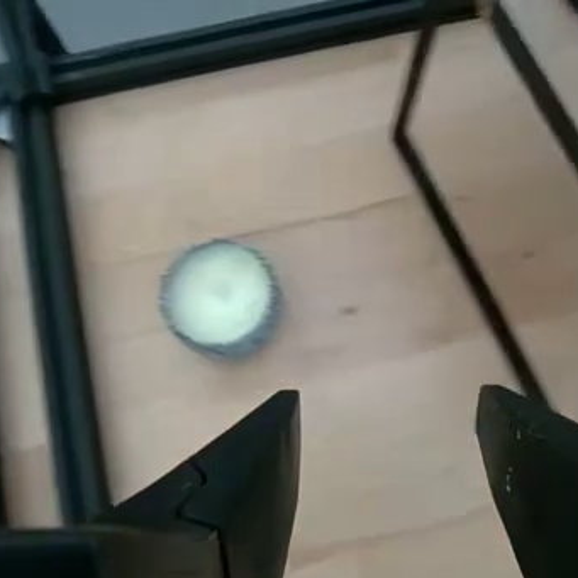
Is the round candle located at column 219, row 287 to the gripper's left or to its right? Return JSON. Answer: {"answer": "left"}
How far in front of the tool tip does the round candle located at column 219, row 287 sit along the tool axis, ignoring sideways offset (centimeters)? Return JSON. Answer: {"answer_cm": 17.9}
